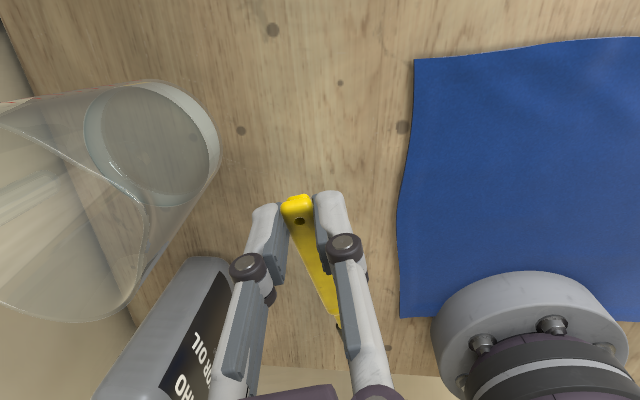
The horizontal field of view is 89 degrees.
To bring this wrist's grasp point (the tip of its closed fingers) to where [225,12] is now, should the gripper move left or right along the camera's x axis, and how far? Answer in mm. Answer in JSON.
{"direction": "left", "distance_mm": 60}

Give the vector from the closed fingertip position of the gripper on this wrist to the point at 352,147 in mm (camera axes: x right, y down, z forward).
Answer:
(35, -57, 143)

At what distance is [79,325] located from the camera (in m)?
0.330

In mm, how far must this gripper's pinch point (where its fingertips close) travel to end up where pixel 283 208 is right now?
12

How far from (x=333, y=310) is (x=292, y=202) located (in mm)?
99

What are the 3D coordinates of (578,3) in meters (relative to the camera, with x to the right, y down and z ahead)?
(0.168, -0.128, 0.211)

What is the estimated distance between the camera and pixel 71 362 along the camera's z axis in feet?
1.055

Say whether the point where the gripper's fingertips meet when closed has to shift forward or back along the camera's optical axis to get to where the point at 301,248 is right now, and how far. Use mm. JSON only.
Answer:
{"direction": "forward", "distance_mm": 20}

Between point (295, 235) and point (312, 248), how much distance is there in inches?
0.52

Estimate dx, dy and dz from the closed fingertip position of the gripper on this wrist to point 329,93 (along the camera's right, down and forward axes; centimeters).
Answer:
(1.5, -9.6, 12.3)

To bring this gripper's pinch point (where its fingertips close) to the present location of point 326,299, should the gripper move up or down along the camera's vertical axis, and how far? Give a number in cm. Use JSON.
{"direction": "down", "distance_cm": 4.5}

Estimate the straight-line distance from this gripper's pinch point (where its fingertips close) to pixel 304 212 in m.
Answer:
0.009

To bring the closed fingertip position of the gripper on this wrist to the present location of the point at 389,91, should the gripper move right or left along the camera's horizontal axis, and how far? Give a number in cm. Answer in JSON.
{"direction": "right", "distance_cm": 6.1}

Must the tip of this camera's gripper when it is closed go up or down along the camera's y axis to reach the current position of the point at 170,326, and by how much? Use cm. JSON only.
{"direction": "down", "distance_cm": 8.8}

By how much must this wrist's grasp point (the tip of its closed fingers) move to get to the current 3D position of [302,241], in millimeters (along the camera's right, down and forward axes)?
(0, 5, 16)

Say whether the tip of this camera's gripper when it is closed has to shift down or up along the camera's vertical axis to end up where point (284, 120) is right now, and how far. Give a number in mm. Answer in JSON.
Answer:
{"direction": "up", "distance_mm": 78}

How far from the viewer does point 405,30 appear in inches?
8.93

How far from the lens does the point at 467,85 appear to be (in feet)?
0.777

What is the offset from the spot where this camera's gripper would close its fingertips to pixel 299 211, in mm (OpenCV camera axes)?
(-1, -9, 1)
